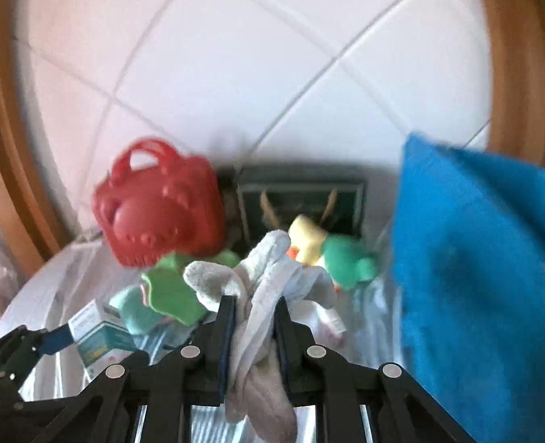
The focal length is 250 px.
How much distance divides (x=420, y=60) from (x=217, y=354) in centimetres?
68.9

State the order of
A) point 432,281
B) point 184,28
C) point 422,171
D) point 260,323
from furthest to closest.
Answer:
1. point 184,28
2. point 422,171
3. point 432,281
4. point 260,323

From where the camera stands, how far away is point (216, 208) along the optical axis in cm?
51.9

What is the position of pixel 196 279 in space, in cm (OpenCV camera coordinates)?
(-4.0, 3.0, 12.3)

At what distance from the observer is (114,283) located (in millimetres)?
512

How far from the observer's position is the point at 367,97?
51.0 cm

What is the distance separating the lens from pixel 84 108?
0.524m

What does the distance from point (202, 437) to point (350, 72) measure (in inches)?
29.19

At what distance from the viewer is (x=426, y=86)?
46.9 centimetres

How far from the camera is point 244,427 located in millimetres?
254

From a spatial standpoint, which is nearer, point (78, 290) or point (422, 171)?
point (422, 171)

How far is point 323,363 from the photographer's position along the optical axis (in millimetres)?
69

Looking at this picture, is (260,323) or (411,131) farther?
(411,131)

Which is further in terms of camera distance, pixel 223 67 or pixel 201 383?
pixel 223 67

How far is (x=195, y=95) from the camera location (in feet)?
1.740

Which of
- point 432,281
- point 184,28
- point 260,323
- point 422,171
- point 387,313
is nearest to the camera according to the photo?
point 260,323

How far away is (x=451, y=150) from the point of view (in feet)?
1.036

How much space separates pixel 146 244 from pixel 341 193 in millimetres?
418

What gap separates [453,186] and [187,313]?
0.425m

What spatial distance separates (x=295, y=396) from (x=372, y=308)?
38.8 cm

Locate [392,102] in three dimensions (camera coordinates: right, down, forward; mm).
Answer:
(296, -292, 507)

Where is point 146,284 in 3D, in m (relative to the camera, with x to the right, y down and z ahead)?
(-0.215, 0.107, 0.380)

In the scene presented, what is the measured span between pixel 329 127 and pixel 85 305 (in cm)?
73.1
